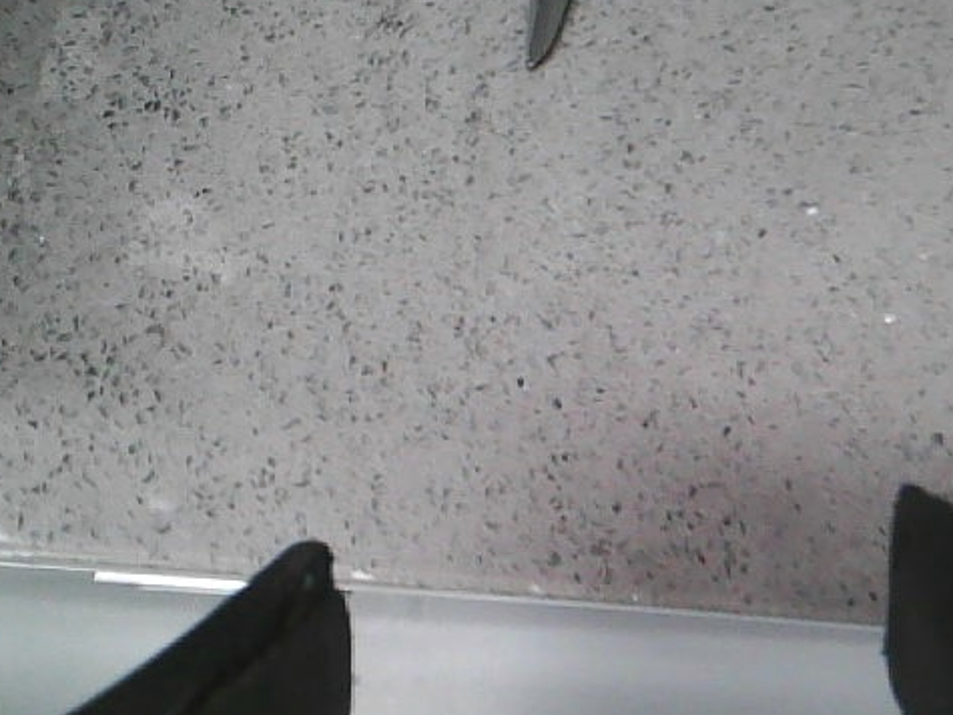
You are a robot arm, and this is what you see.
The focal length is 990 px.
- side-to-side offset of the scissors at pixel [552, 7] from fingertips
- 1.9 cm left, roughly.
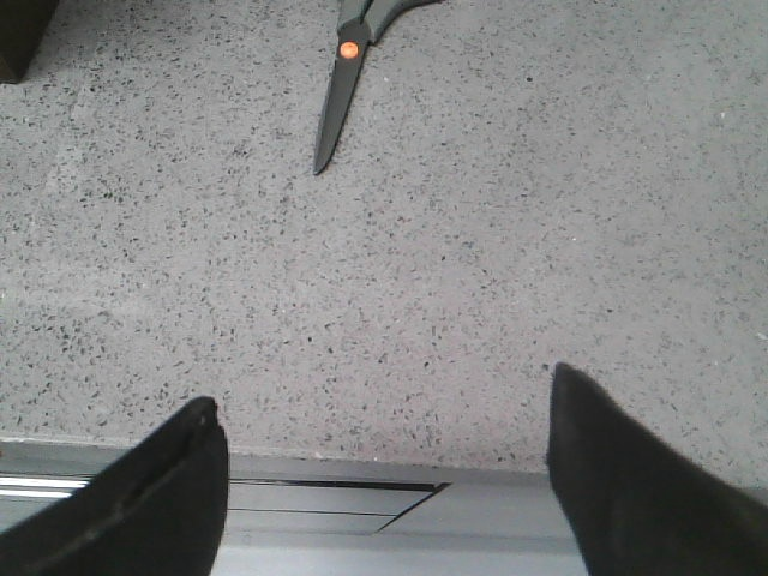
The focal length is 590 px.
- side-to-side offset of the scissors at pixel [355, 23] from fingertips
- 1.9 cm left, roughly.
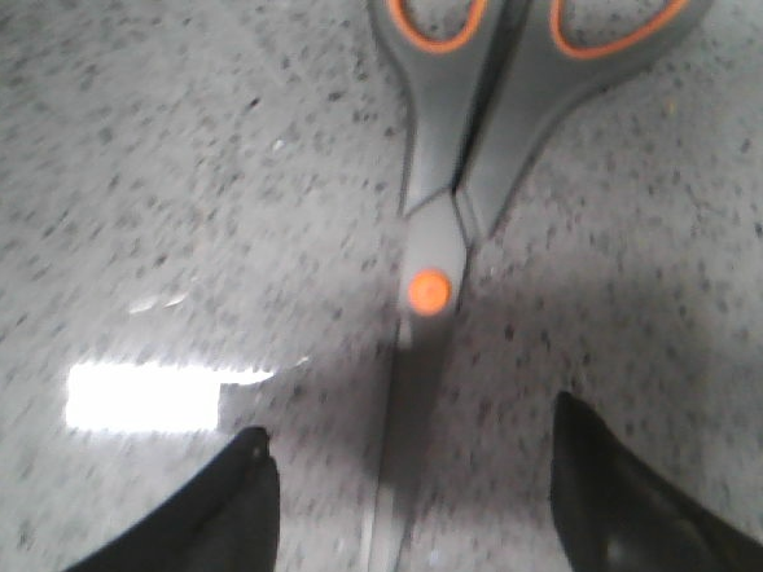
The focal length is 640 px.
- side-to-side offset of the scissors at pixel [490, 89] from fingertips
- 1.6 cm right, roughly.
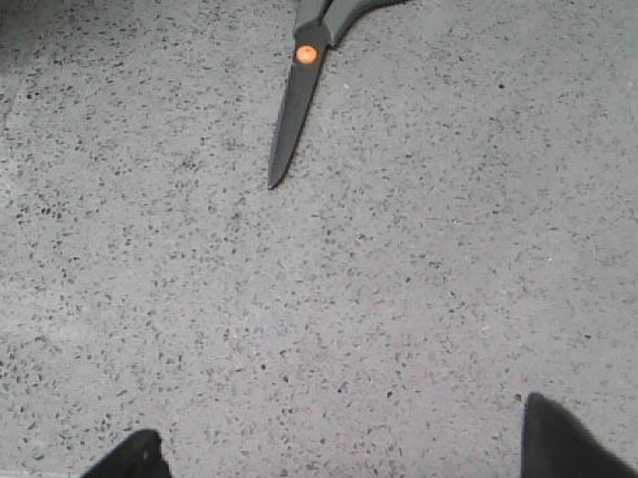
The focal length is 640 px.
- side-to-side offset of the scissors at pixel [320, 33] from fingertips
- 1.4 cm left, roughly.
